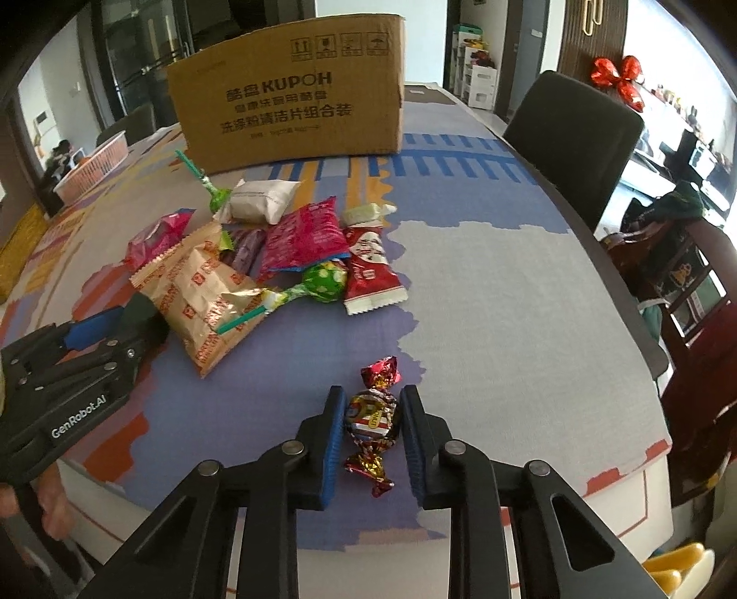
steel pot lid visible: No
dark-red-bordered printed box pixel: Not visible
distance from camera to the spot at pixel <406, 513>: 96 mm
